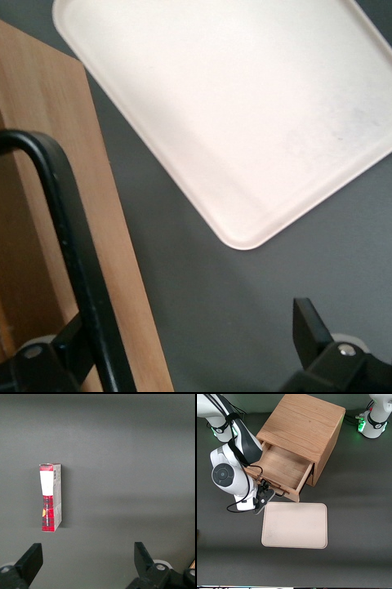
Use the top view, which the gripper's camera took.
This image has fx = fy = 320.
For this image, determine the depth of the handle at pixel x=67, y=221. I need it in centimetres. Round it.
~12cm
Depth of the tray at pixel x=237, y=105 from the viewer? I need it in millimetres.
~364mm
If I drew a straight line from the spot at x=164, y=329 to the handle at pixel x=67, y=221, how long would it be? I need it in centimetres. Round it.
~36cm
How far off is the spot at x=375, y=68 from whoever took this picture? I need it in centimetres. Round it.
~32cm
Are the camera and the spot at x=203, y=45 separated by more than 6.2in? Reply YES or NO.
YES
